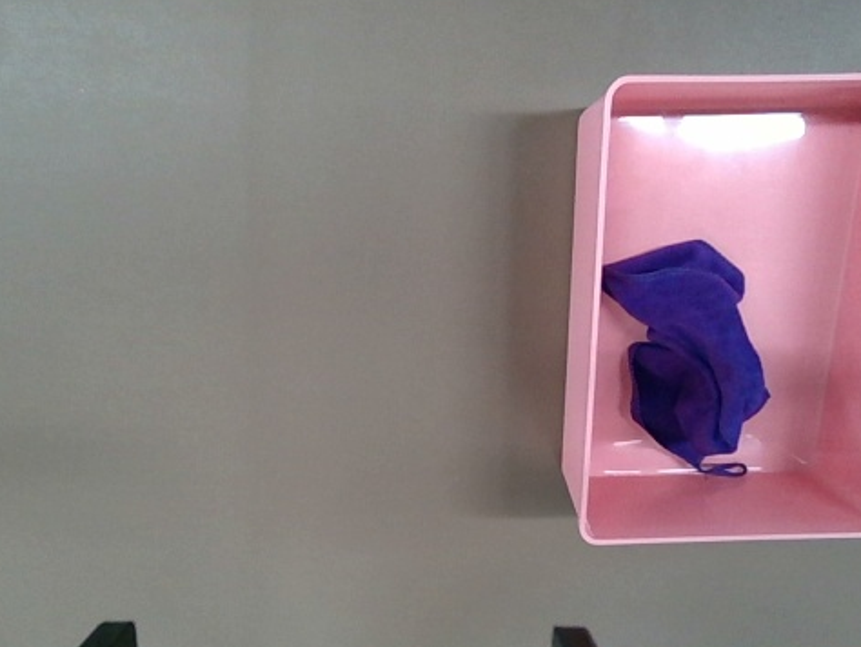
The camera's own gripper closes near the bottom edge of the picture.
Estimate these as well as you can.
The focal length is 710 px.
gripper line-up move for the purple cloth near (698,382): right: 240 millimetres, up: 20 millimetres
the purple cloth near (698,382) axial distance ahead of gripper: 366 millimetres
